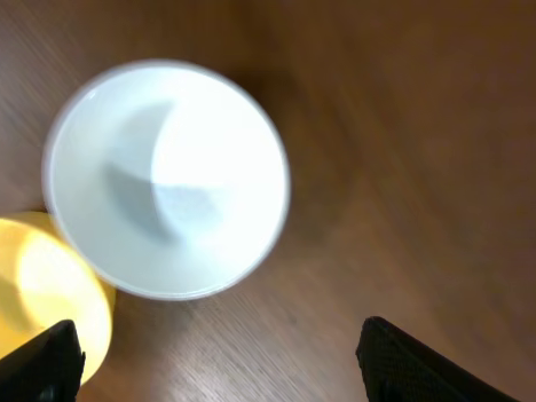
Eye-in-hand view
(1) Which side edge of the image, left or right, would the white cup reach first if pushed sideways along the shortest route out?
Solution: Left
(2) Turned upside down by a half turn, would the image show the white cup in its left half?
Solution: No
